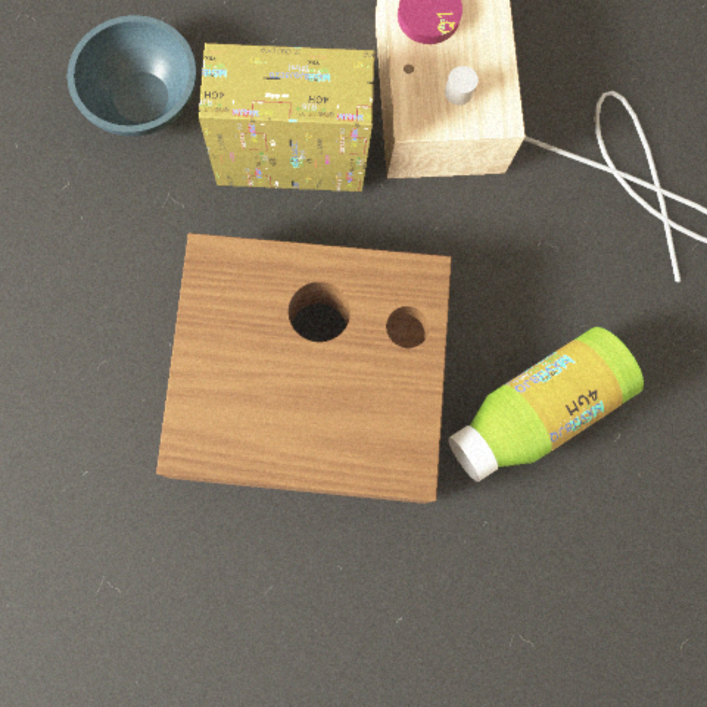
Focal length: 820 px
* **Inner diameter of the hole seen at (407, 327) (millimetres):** 25 mm
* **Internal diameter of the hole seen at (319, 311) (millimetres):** 36 mm
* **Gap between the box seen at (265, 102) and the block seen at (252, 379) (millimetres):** 51 mm
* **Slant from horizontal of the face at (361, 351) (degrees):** 0 degrees
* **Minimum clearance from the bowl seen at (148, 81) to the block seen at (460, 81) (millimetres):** 119 mm
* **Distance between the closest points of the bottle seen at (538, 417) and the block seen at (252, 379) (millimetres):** 8 mm
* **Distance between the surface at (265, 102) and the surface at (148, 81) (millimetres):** 138 mm
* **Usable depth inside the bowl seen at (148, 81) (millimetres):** 30 mm
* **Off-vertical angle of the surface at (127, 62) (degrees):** 45 degrees
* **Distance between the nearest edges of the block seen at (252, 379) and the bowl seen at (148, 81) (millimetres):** 79 mm
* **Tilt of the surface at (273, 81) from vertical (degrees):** 90 degrees
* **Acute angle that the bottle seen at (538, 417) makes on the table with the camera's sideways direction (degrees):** 33 degrees
